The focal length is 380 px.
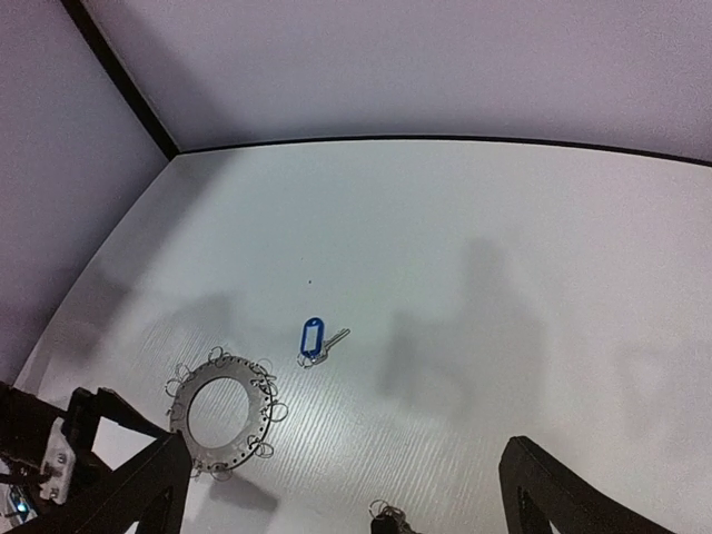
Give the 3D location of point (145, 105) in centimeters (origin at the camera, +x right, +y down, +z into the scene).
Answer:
(-51.8, -42.0, 82.7)

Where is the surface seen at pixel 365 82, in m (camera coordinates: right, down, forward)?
(0.032, -0.303, 0.572)

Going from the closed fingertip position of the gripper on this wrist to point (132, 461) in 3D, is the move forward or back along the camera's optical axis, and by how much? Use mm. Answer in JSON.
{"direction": "back", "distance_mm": 21}

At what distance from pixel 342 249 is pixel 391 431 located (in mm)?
239

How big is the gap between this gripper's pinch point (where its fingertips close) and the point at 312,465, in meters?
0.268

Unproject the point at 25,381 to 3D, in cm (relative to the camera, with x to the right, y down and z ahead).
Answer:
(-63.8, 22.4, 54.7)

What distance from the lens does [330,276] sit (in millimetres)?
462

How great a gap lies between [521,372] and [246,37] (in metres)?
0.658

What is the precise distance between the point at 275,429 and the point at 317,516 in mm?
100

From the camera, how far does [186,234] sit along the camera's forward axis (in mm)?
631

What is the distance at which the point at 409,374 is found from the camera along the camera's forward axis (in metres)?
0.352

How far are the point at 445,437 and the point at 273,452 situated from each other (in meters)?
0.167

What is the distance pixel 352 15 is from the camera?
477 millimetres

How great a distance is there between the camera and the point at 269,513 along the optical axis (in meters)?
0.303

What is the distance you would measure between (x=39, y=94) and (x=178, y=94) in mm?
338

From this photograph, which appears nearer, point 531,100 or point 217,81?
point 531,100

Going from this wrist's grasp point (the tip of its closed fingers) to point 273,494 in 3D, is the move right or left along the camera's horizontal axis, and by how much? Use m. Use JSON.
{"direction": "left", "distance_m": 0.070}

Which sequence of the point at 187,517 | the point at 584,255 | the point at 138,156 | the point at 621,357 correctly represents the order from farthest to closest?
the point at 138,156 > the point at 584,255 > the point at 187,517 > the point at 621,357

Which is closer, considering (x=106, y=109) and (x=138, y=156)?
(x=106, y=109)

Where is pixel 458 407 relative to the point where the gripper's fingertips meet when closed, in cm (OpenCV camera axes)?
(10.1, 7.3, 22.3)

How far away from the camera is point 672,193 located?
1.185 feet

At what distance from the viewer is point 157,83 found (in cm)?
75.8

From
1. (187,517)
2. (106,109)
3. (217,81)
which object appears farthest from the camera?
(106,109)

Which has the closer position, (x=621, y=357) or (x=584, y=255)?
(x=621, y=357)

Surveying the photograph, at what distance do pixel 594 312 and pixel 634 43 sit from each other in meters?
0.347

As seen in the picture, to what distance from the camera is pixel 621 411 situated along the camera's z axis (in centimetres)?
25.7

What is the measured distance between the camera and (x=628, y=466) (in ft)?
0.745
